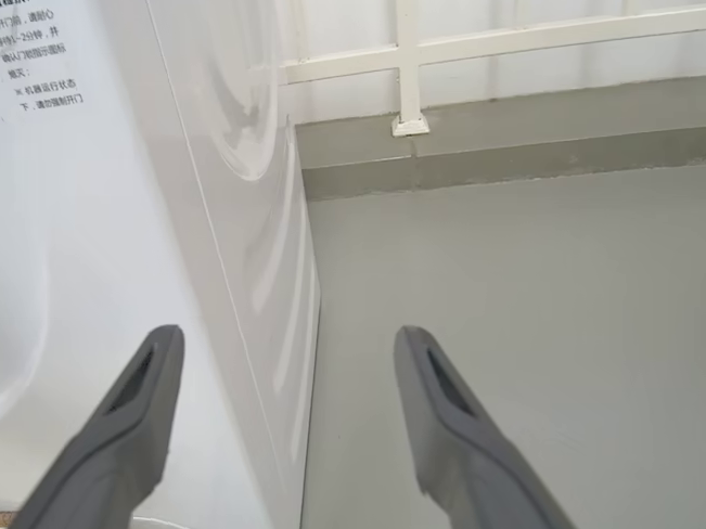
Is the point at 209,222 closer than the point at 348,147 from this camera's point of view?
Yes

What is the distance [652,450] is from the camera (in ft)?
1.913

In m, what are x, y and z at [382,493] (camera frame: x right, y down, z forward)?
(0.030, 0.243, 0.558)

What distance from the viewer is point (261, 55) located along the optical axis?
0.482 metres

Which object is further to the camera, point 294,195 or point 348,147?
point 348,147

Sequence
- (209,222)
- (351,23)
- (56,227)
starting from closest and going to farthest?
(56,227), (209,222), (351,23)

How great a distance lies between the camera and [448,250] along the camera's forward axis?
3.050 ft

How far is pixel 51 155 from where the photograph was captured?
226 millimetres

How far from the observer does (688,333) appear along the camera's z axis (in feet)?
2.372

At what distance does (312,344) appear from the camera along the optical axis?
70.0 cm

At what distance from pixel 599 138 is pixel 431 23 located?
0.396 metres

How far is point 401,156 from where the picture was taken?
1093 millimetres

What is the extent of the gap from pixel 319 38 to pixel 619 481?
0.967 meters

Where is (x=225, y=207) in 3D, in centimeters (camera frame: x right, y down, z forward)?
(-8.3, -3.7, 33.9)

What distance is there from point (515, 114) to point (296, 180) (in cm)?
72.9

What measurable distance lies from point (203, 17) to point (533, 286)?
25.49 inches

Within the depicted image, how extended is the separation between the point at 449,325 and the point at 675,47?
899 millimetres

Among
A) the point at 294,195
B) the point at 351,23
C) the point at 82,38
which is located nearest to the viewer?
the point at 82,38

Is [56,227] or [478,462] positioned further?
[56,227]

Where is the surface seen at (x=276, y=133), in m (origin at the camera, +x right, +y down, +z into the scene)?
(-0.078, -0.130, 0.537)

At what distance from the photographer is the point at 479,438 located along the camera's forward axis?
80 millimetres

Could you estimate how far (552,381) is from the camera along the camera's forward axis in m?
0.675

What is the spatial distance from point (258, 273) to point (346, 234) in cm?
59.7
